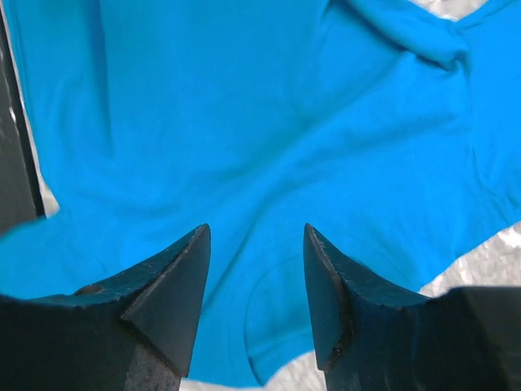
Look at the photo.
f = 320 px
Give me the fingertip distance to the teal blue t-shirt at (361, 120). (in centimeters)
The gap is 16.8 cm.

